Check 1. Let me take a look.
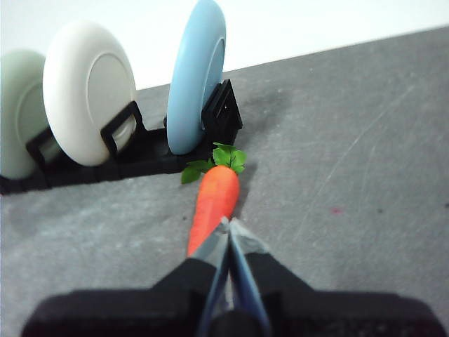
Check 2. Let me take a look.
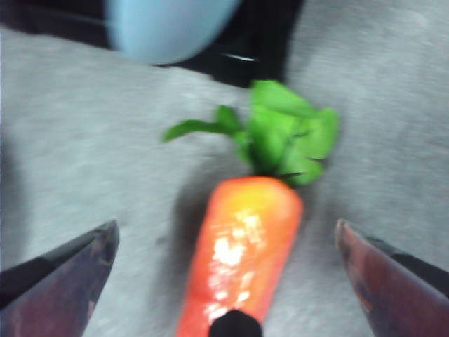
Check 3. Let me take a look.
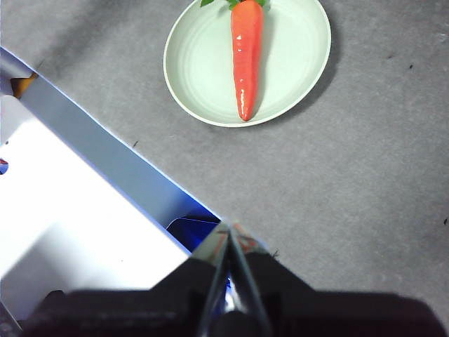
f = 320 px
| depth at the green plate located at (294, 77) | 14 inches |
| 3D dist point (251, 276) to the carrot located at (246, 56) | 12 inches |
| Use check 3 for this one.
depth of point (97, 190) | 15 inches |
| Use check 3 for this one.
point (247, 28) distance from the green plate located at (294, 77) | 3 inches |
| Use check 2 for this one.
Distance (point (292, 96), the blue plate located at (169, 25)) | 2 inches |
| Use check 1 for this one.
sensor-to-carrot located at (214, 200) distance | 12 inches |
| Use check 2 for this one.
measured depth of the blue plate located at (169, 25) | 4 inches |
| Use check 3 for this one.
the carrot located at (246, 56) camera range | 14 inches |
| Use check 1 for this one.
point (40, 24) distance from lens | 32 inches |
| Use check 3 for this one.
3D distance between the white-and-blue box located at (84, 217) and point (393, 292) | 14 inches |
